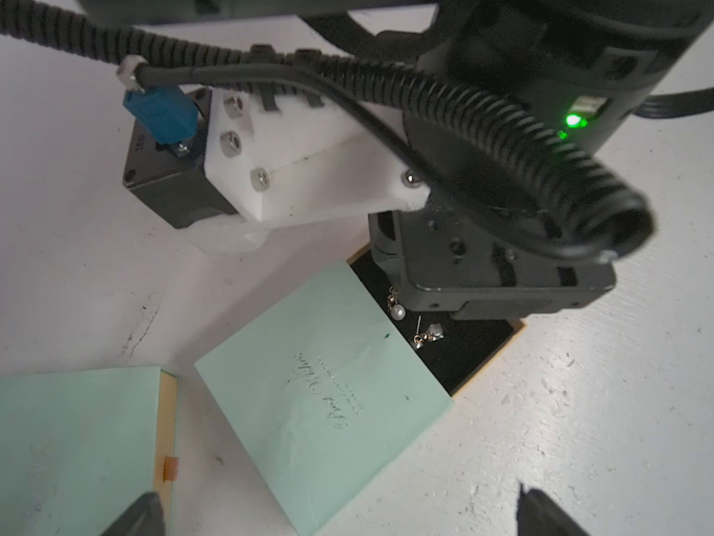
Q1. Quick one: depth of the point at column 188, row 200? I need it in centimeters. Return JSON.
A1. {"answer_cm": 12.9}

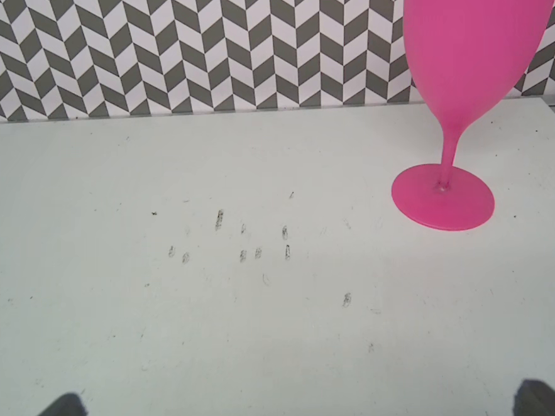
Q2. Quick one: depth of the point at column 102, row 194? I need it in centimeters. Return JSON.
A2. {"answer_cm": 33.7}

